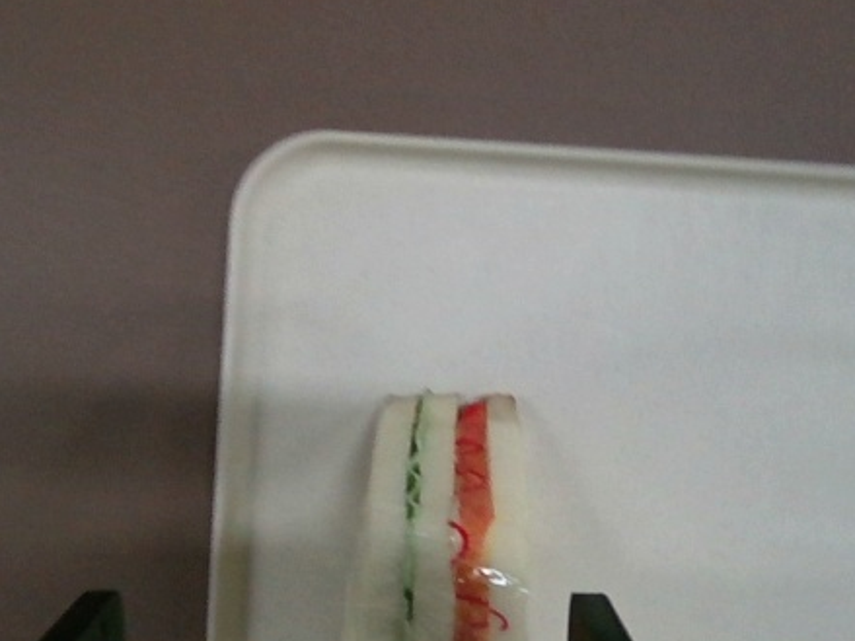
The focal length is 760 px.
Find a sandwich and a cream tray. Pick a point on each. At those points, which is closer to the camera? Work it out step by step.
Sandwich: at (443, 624), depth: about 20.5 cm
Cream tray: at (754, 373), depth: about 27.8 cm
Depths: 20.5 < 27.8
Closer: sandwich
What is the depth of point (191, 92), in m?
0.278
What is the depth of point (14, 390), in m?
0.283
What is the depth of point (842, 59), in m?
0.274
